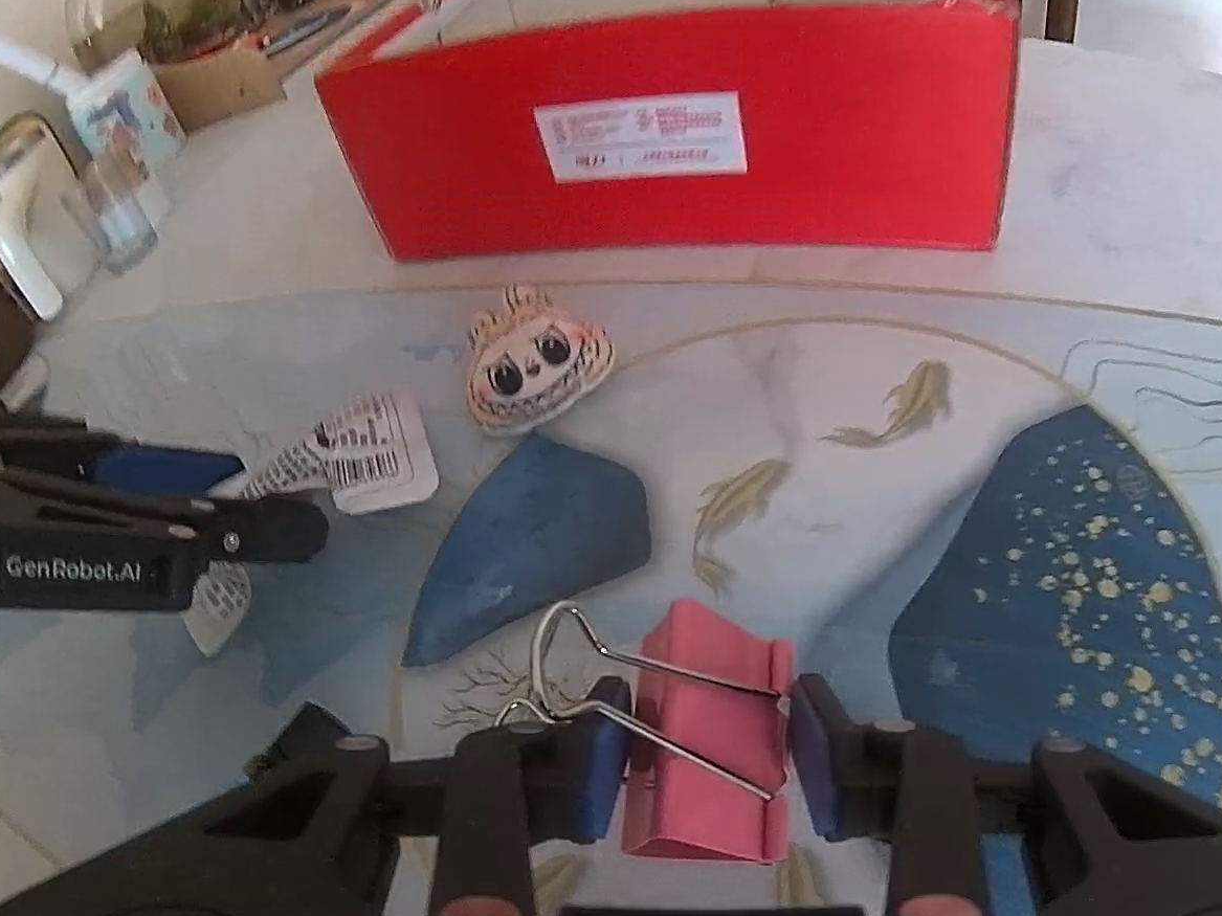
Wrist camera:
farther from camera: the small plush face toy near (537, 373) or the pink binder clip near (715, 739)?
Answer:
small plush face toy
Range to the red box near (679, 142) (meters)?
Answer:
0.271
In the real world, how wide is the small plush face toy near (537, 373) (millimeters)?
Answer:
47
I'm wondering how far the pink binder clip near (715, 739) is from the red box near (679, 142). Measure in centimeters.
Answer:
22.9
